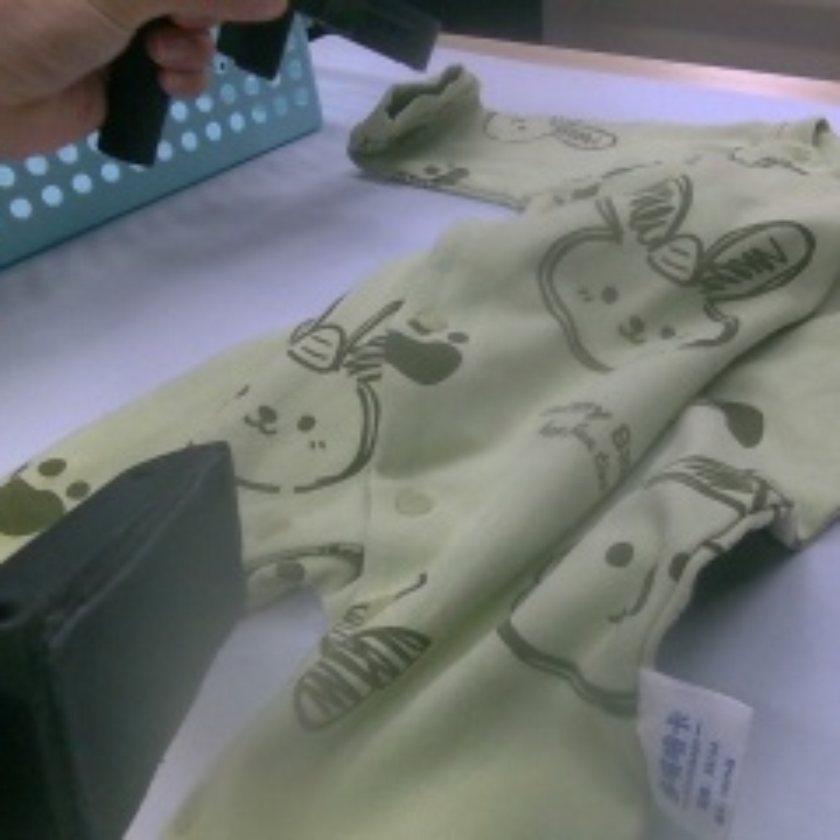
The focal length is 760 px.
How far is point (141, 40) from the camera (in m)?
0.30
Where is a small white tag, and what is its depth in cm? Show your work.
Pixel: (691, 719)
Edge pixels: (645, 748), (741, 767)
Apparent size = sqrt((741 - 645)**2 + (767 - 748)**2) = 98 px
Actual size ~ 1.8 cm
Distance from the camera = focal length * actual size / apparent size = 760 * 1.8 / 98 = 14.0 cm
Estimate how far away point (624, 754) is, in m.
0.14
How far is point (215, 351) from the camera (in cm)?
28.5
